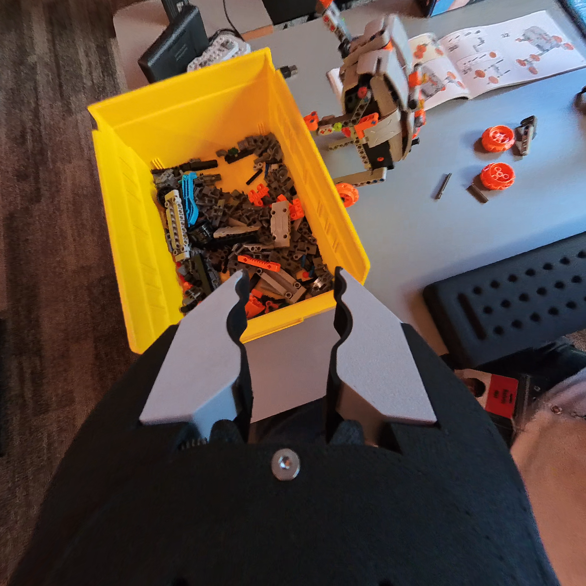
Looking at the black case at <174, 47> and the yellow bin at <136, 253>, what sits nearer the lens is the yellow bin.
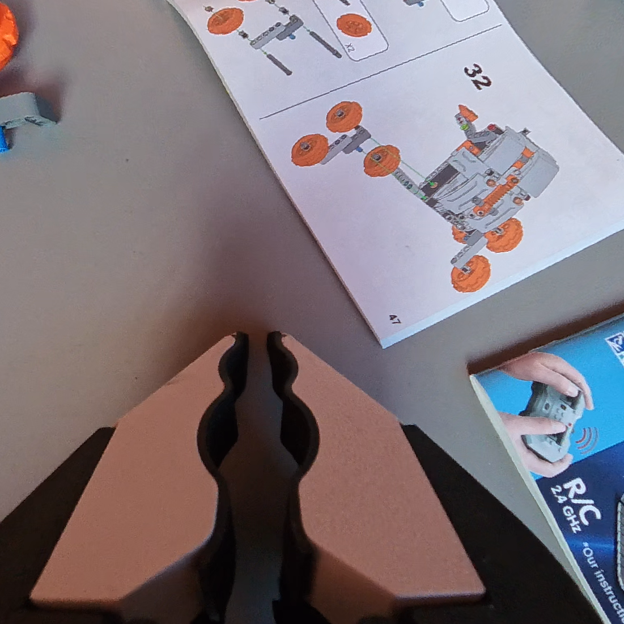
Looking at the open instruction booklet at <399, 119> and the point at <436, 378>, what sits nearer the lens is the point at <436, 378>.
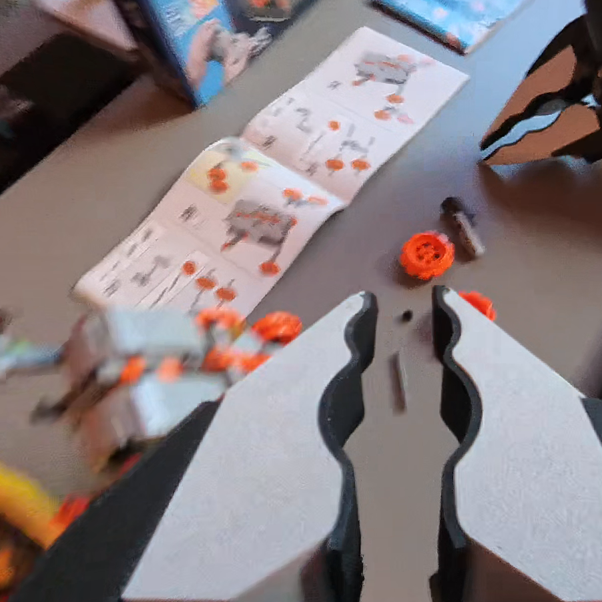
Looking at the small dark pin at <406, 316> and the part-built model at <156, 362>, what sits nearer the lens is the part-built model.
